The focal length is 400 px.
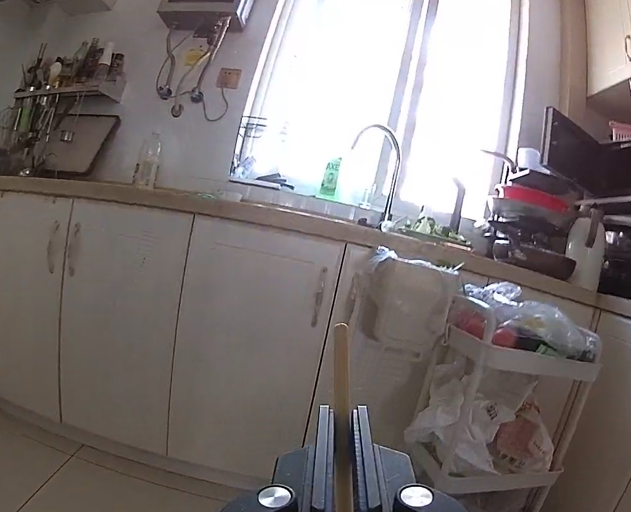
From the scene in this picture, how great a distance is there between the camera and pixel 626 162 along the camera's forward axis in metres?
1.136

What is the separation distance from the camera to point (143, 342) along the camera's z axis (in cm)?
94.5

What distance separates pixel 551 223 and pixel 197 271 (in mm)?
1076

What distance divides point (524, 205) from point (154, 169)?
4.219 feet

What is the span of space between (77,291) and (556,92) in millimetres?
1965

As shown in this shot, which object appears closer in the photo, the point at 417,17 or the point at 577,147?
the point at 577,147

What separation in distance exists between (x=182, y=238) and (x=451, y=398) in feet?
2.349

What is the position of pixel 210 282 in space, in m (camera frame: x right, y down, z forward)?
(-0.255, 0.060, 0.938)

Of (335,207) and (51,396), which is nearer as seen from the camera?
(51,396)

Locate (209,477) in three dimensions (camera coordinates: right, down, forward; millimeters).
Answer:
(-310, 611, 966)

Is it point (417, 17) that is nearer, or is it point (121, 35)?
point (121, 35)

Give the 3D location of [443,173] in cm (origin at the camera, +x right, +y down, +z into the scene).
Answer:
(51.7, -35.2, 155.6)

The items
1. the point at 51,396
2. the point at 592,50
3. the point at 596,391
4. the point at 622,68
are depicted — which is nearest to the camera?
the point at 596,391

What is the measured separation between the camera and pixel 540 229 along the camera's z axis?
1.163 m

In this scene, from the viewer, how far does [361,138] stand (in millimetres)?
1522

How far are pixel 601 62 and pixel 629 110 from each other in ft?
0.795

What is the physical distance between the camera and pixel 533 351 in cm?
68.0

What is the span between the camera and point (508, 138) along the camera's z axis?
1.543 metres

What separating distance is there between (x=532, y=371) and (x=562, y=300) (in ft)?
1.269

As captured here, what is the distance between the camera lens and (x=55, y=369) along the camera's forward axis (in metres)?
0.950

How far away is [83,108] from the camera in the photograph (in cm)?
140.0

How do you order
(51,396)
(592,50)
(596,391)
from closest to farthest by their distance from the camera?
1. (596,391)
2. (51,396)
3. (592,50)

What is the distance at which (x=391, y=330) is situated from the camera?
0.812 m
